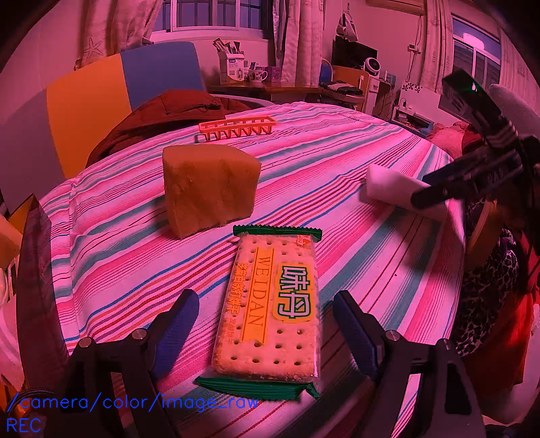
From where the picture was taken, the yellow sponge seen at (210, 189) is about 0.142 meters away.
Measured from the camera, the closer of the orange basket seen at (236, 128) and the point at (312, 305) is the point at (312, 305).
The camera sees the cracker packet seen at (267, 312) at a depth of 0.097 meters.
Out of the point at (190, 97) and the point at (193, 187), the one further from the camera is the point at (190, 97).
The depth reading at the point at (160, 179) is 0.227 meters.
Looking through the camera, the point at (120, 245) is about 0.149 meters away.
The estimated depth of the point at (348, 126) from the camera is 0.419 meters.
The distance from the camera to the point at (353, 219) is 0.177 meters.
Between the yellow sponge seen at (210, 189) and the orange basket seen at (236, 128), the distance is 0.235 meters.
